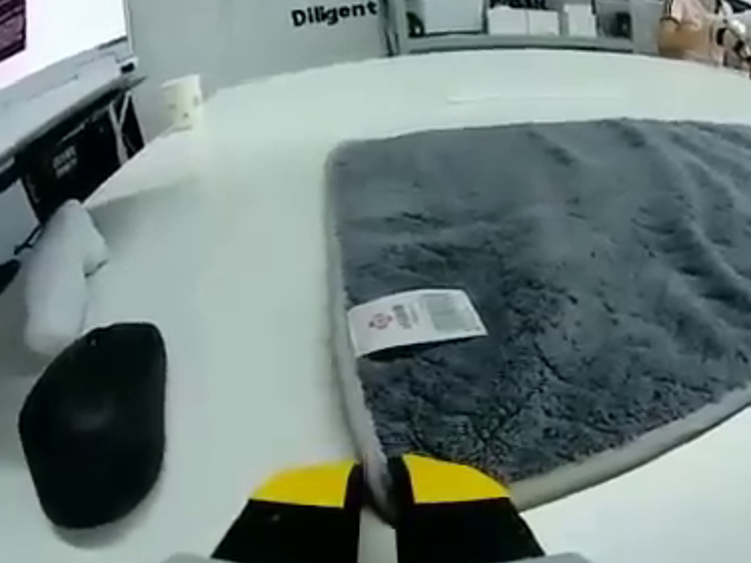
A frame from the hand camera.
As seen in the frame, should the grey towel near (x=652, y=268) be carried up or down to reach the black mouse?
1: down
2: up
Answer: 1: down
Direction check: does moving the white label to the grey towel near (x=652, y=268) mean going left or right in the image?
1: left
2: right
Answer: 2: right
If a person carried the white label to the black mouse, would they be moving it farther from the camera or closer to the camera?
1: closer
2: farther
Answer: 1: closer
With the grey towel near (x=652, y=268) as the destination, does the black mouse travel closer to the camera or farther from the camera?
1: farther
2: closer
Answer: 1: farther
